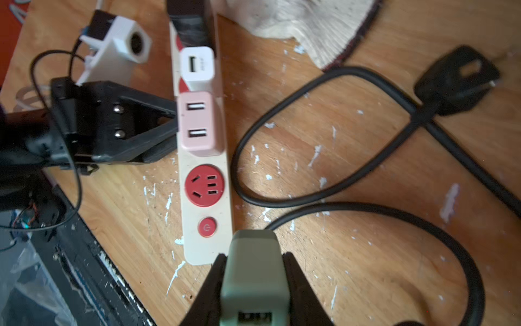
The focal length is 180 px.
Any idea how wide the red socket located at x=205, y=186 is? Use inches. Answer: Roughly 1.5 inches.
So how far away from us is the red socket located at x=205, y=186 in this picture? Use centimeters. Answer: Roughly 16.7 centimeters.
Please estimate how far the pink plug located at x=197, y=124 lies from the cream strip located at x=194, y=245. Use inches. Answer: Roughly 4.2 inches.
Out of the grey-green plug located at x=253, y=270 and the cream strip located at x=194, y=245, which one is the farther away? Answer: The cream strip.
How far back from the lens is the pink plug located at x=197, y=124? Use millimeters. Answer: Roughly 131 millimeters.
